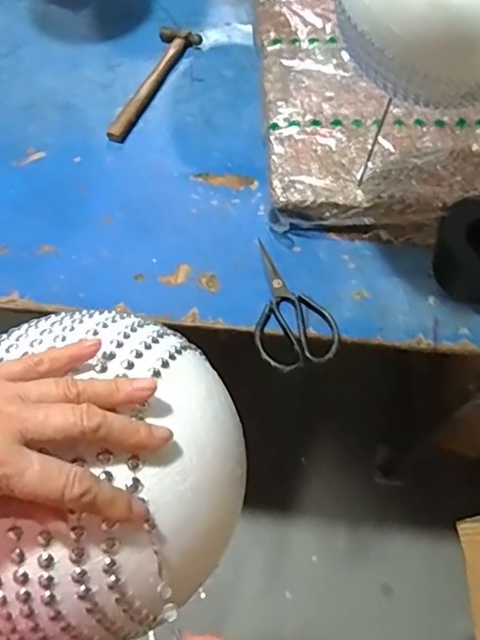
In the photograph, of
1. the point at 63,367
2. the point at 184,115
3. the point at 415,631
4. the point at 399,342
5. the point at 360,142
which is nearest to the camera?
the point at 63,367

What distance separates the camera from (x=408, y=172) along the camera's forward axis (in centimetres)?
74.0

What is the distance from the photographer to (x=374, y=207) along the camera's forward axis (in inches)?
28.57

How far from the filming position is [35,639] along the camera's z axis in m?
0.293

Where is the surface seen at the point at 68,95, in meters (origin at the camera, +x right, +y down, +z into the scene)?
(-0.284, -0.371, 0.903)

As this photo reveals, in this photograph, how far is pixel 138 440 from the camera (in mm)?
275

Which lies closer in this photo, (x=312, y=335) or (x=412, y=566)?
(x=312, y=335)

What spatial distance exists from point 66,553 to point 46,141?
0.720 meters

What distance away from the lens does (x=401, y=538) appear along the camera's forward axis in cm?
122.5

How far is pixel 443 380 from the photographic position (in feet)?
4.374

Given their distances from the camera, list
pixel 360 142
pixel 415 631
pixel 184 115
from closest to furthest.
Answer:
pixel 360 142 < pixel 184 115 < pixel 415 631

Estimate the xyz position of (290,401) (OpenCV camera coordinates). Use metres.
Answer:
(0.132, 0.209, 1.450)

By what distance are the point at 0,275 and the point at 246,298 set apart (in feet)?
1.048

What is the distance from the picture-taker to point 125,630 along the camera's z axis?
1.011 ft

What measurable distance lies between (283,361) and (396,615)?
2.689ft

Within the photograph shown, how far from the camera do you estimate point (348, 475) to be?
1338mm

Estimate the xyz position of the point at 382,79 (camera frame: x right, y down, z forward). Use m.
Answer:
(0.130, -0.220, 0.494)

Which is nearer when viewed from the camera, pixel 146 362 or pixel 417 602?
pixel 146 362

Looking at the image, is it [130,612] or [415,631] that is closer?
[130,612]

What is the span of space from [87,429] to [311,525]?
3.782ft

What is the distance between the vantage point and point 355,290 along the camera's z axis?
71.2 centimetres

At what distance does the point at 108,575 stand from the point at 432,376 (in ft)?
3.896

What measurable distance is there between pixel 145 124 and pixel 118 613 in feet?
2.381
